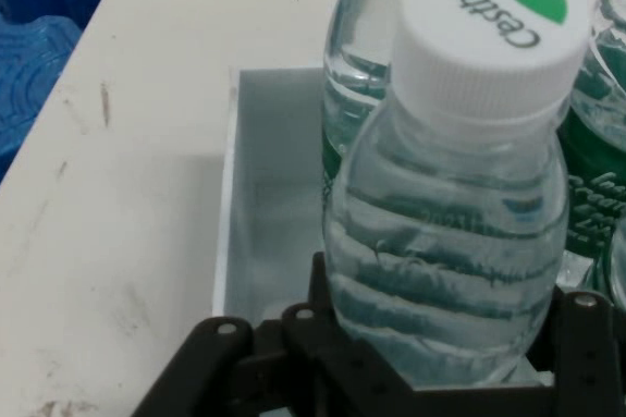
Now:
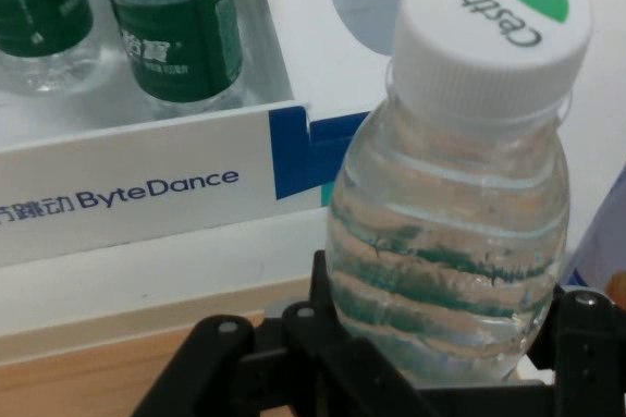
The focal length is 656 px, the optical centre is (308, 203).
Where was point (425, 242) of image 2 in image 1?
moved
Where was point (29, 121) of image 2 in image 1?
hidden
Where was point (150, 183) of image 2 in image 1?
out of view
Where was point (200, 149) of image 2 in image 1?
out of view
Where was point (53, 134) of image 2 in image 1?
hidden
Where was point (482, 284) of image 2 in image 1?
moved
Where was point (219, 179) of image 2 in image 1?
out of view
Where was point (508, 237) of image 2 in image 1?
moved
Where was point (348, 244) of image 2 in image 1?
moved
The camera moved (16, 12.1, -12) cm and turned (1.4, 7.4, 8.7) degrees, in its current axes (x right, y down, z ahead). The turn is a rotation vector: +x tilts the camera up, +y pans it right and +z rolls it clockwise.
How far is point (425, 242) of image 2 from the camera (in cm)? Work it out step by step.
Match in image 1: it moved, so can't triangulate
Depth by eye ≈ 13.7 cm
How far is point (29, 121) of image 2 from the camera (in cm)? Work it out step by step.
Match in image 1: hidden, so can't triangulate
Depth by eye ≈ 38.8 cm
